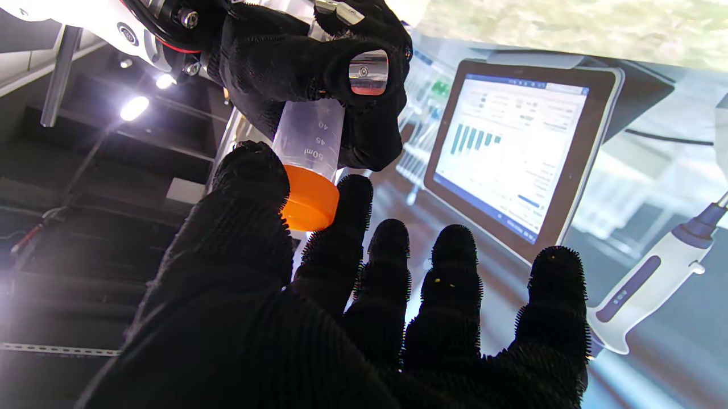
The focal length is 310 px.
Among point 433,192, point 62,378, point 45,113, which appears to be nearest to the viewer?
point 433,192

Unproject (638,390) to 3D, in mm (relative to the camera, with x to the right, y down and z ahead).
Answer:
(382, 258, 420)

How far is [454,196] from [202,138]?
3.975 m

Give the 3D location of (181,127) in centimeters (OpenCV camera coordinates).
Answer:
(-223.5, -94.8, 385.0)

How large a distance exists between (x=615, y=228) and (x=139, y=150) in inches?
174.38

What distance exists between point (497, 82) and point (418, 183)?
1.021 feet

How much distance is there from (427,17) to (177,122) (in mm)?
4014

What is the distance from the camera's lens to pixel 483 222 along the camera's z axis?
67.5 cm

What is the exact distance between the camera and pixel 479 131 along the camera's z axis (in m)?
0.751

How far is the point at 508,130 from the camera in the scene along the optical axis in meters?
0.689

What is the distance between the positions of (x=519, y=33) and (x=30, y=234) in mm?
3443

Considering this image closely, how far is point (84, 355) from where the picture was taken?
180.8 cm

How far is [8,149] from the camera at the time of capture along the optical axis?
3.050m

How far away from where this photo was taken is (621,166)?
50.9 cm

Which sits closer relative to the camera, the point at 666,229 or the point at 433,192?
the point at 666,229

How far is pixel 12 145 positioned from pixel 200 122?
1.803m

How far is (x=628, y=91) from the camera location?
53.0 cm

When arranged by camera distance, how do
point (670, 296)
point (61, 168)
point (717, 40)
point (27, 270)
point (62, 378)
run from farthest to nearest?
point (61, 168), point (27, 270), point (62, 378), point (670, 296), point (717, 40)

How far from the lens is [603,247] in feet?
1.631

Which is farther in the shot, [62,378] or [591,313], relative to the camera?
[62,378]

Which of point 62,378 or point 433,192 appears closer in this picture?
point 433,192

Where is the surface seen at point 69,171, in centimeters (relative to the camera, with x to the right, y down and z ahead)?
(-300.8, -33.3, 316.8)

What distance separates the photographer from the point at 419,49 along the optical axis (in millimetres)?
991
